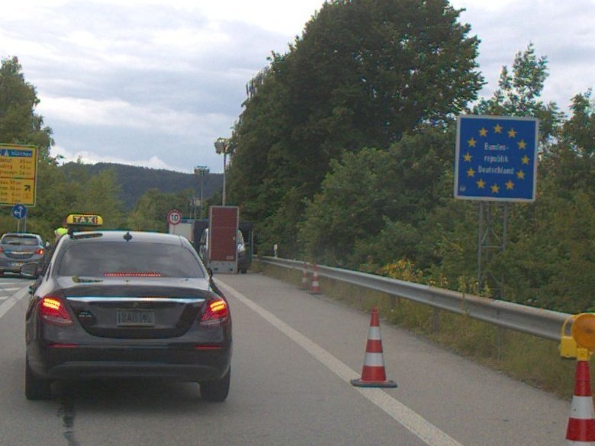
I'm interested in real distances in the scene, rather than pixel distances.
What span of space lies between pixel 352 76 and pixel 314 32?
2.39 meters

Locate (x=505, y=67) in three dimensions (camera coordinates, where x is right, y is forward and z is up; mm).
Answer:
(6717, 40998, 4824)

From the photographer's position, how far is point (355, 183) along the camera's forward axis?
34.4 metres

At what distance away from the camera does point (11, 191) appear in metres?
60.1

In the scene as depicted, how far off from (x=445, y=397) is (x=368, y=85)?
40.1 metres

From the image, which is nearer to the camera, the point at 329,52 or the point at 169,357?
the point at 169,357

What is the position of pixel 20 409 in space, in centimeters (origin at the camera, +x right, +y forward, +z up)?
(-234, 1027, -151)

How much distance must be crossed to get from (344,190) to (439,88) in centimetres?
1817

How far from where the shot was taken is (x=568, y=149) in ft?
87.5

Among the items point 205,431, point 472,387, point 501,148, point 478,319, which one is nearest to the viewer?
point 205,431

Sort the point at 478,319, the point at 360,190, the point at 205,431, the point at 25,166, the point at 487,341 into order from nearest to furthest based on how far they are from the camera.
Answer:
the point at 205,431 < the point at 487,341 < the point at 478,319 < the point at 360,190 < the point at 25,166

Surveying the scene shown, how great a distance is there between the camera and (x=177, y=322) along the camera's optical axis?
10.0 m

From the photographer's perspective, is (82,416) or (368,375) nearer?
(82,416)

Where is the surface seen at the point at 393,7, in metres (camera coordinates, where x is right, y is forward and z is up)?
(4.04, 52.63, 8.69)

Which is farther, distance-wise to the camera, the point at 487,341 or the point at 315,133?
the point at 315,133

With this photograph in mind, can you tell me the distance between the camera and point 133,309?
10.0 metres

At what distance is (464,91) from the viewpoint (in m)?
52.6

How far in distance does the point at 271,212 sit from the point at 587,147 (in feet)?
147

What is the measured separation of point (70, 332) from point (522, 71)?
1270 inches

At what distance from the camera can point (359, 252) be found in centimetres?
3320

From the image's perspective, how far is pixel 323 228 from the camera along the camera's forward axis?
3500cm

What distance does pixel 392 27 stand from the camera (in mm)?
51519

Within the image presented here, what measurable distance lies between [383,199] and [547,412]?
22.9 m
